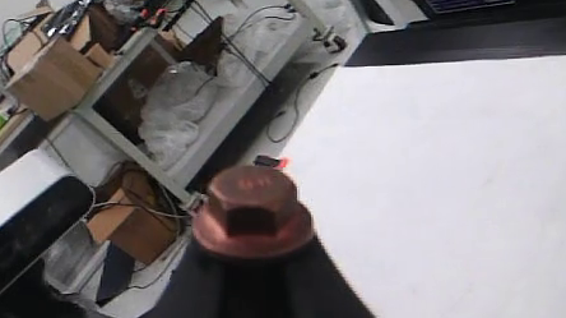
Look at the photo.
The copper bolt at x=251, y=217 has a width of 0.02 m.
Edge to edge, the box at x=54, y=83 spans 0.24 m.
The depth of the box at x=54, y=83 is 2.45 m.
